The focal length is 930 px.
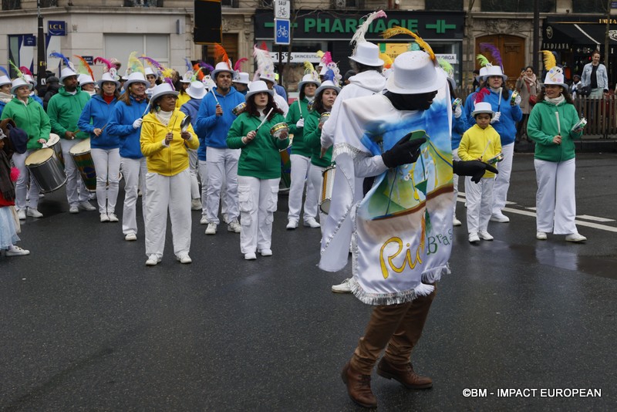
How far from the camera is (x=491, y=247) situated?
10141 mm

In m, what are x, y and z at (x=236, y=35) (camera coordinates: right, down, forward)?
(-2.68, -6.31, 34.50)

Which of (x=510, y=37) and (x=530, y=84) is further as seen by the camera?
(x=510, y=37)

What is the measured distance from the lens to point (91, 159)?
41.8 feet

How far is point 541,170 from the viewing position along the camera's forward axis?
10531mm

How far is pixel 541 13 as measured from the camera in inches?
1437

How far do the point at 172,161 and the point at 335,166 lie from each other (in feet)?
14.6

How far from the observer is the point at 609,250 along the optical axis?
9781mm

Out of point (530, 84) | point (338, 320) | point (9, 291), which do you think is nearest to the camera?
point (338, 320)

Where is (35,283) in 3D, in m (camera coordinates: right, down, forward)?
(-2.50, 0.71, 8.52)

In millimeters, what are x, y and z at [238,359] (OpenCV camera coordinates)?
(-447, 986, 5957)

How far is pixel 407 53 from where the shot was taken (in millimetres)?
5168

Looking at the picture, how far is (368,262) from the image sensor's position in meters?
5.07

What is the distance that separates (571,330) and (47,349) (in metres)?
3.64

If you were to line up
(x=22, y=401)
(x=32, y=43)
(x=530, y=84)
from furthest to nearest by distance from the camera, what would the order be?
(x=32, y=43)
(x=530, y=84)
(x=22, y=401)

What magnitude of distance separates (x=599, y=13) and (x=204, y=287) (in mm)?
32817

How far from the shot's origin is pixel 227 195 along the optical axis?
11.5 metres

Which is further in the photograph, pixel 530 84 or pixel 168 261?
pixel 530 84

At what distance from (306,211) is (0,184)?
12.5ft

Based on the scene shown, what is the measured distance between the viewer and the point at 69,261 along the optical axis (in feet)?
31.3

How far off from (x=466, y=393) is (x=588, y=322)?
1.92m

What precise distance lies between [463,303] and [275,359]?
2.05 meters

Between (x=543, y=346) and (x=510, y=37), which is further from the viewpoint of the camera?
(x=510, y=37)
